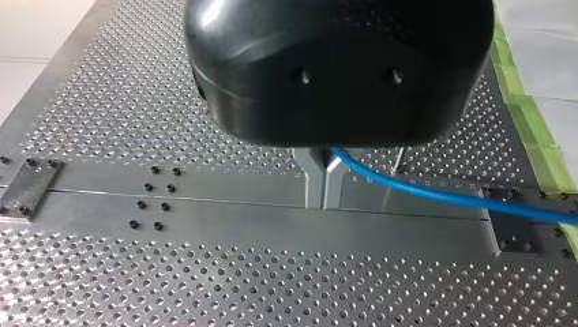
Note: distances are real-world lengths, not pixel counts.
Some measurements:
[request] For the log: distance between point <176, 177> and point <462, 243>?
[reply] 15.0 in
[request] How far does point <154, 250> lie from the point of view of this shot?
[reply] 19.4 in
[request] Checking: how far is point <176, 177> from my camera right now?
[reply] 22.3 in
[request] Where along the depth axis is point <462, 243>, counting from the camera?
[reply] 20.1 in
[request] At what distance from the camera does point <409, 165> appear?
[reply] 23.3 in
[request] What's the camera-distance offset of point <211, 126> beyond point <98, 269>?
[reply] 6.4 in
